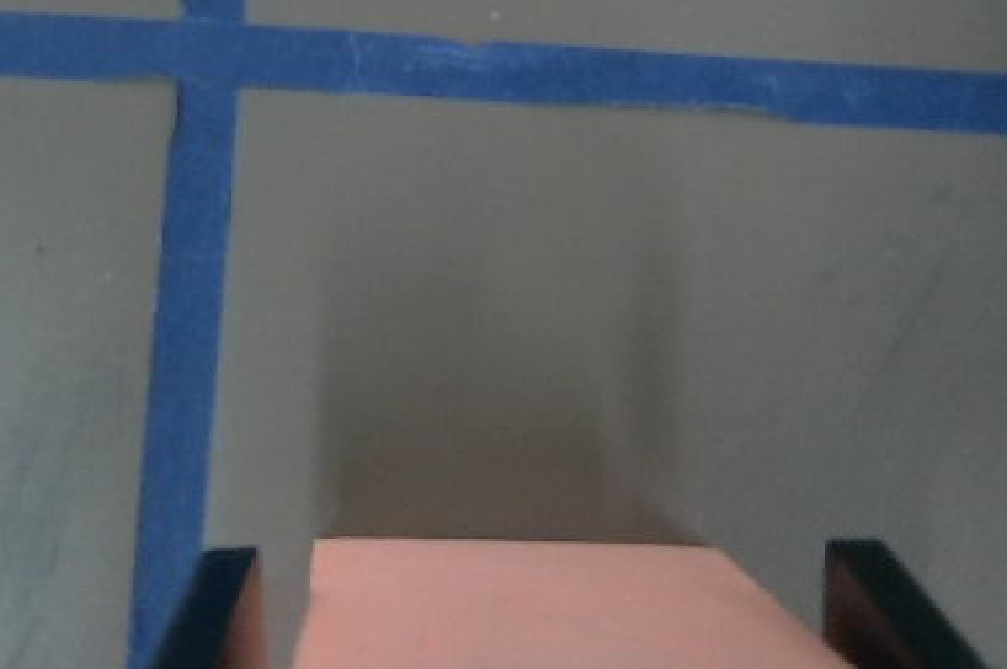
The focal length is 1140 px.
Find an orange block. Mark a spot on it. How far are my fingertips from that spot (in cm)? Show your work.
Where the fingertips would meet: at (538, 589), depth: about 16.0 cm
Orange block: at (451, 653), depth: about 12.0 cm
Ahead = object depth - fingertip depth = 12.0 - 16.0 = -4.0 cm
Right of the fingertips: about -1.2 cm
Down from the fingertips: about -0.8 cm
Distance = sqrt(ahead^2 + right^2 + down^2) = sqrt((-4.0)^2 + (-1.2)^2 + (-0.8)^2) = 4.3 cm
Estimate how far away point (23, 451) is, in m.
0.17
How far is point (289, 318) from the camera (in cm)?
17.4
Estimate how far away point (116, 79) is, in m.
0.17
